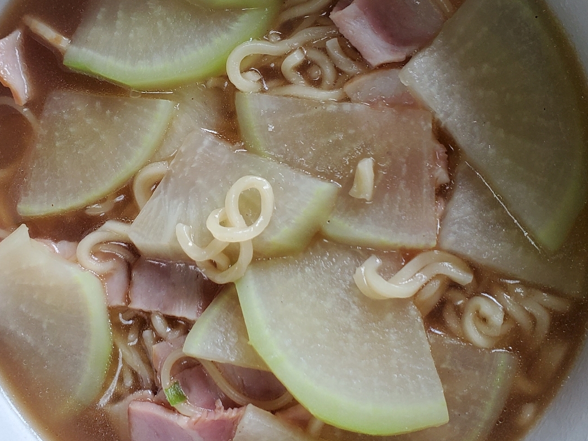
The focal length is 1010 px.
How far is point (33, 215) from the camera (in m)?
0.235
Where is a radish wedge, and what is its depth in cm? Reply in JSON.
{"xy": [509, 101], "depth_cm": 21.6}
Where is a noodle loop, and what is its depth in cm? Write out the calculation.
Location: (229, 232)
Edges: (201, 270), (265, 179)
Size in the image = √((265 − 201)² + (270 − 179)²) = 111 px
Physical size ≈ 2.4 cm
Distance from the camera = focal length × physical size ÷ size in the image = 1010 × 2.4 ÷ 111 = 21.8 cm
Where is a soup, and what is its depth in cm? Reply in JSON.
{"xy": [280, 205], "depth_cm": 21.9}
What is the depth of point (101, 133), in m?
0.230
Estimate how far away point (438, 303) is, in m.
0.226
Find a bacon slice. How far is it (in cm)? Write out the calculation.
Location: (389, 23)
Edges: (340, 29), (441, 15)
Size in the image = √((441 − 340)² + (29 − 15)²) = 102 px
Physical size ≈ 2.3 cm
Distance from the camera = focal length × physical size ÷ size in the image = 1010 × 2.3 ÷ 102 = 22.8 cm
